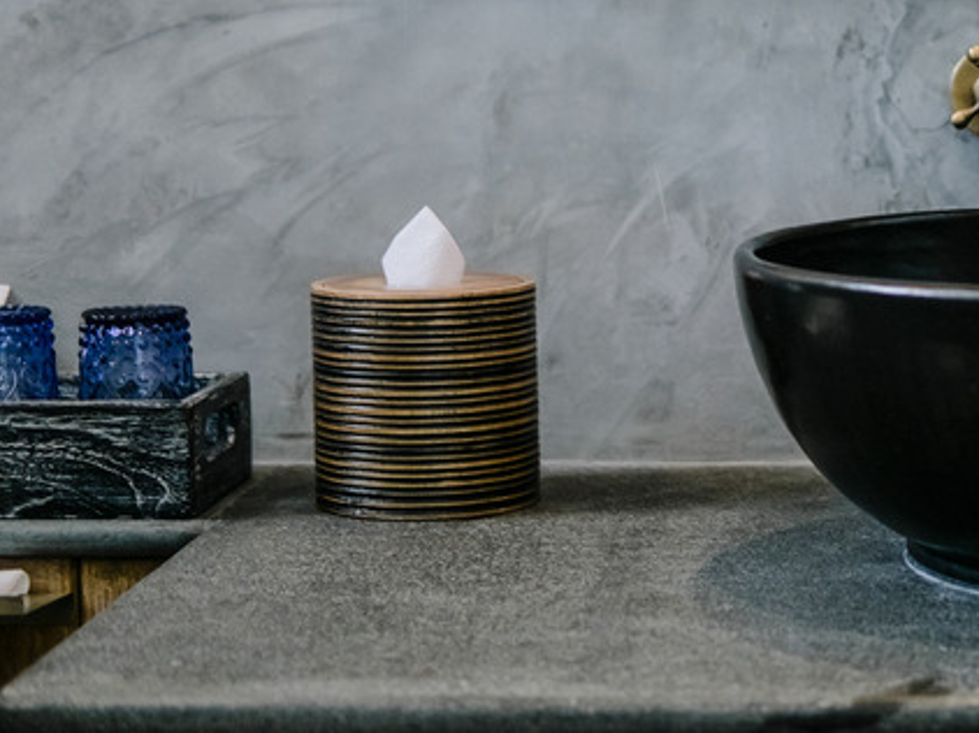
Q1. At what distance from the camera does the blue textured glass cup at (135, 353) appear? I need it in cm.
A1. I'd estimate 155.4 centimeters.

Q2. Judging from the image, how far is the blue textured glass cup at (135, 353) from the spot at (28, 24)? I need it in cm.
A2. My estimate is 25.0 centimeters.

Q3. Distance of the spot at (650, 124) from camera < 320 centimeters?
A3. yep

